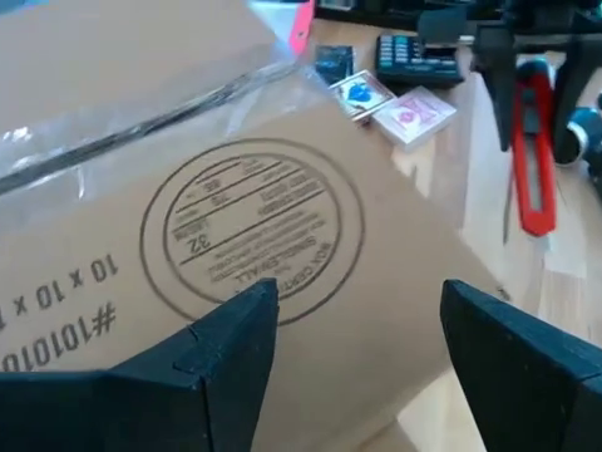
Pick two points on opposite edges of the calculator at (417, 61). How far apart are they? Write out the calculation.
Actual size ≈ 11.5 cm
Edge pixels: (375, 57), (456, 65)
Size in pixels = √((456 − 375)² + (65 − 57)²) = 81 px
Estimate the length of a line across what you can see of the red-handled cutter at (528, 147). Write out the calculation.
Actual size ≈ 2.8 cm
Edge pixels: (513, 148), (551, 147)
Size in pixels = √((551 − 513)² + (148 − 147)²) = 38 px
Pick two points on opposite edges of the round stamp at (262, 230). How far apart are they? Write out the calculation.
Actual size ≈ 8.5 cm
Edge pixels: (142, 224), (363, 236)
Size in pixels = √((363 − 142)² + (236 − 224)²) = 221 px
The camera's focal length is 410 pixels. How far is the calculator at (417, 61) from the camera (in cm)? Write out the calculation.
Distance from the camera = focal length × actual size / size in pixels = 410 × 11.5 / 81 = 58.2 cm
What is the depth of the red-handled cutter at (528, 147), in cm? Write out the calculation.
Distance from the camera = focal length × actual size / size in pixels = 410 × 2.8 / 38 = 30.2 cm
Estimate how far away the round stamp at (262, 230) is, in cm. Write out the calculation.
Distance from the camera = focal length × actual size / size in pixels = 410 × 8.5 / 221 = 15.8 cm
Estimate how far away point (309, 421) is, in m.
0.127
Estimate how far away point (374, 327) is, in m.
0.141
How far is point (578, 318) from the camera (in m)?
0.401
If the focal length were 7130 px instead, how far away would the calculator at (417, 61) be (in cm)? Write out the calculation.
Distance from the camera = focal length × actual size / size in pixels = 7130 × 11.5 / 81 = 1012.3 cm
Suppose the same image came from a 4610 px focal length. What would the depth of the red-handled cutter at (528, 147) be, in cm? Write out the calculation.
Distance from the camera = focal length × actual size / size in pixels = 4610 × 2.8 / 38 = 339.7 cm
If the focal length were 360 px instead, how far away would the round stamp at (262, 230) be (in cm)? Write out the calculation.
Distance from the camera = focal length × actual size / size in pixels = 360 × 8.5 / 221 = 13.8 cm
